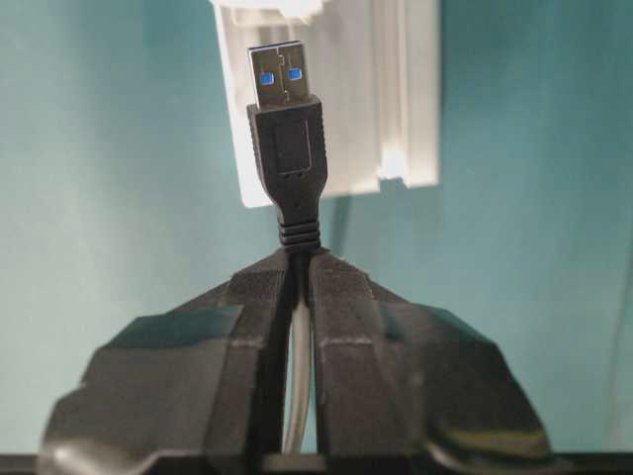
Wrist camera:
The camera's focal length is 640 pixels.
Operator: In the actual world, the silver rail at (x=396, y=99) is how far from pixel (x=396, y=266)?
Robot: About 6 cm
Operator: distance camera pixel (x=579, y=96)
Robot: About 21 cm
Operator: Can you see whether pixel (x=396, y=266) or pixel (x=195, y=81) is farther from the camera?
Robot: Pixel (x=396, y=266)
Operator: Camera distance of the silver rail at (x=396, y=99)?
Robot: About 20 cm
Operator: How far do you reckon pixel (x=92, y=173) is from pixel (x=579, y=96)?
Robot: About 16 cm
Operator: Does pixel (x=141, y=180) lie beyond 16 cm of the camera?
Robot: Yes
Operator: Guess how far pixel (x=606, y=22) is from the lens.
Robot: About 21 cm
